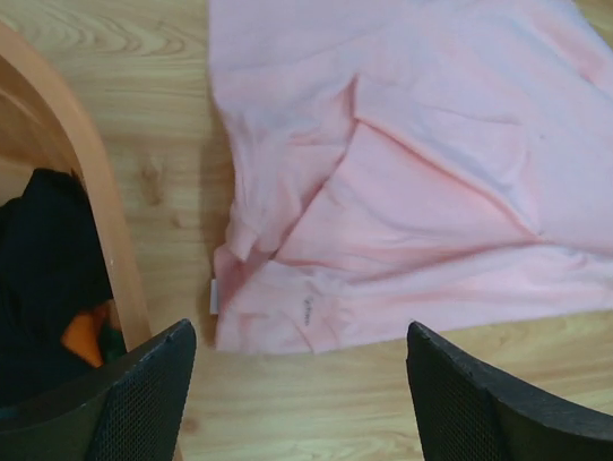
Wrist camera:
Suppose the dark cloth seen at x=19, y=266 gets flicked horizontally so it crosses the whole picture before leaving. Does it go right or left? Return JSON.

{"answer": "right"}

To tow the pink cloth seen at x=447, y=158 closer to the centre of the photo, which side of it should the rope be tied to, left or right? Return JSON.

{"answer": "left"}

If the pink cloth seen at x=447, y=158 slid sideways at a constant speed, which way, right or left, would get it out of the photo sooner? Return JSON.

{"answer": "right"}

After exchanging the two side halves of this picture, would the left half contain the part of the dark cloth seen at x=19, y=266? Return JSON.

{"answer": "no"}

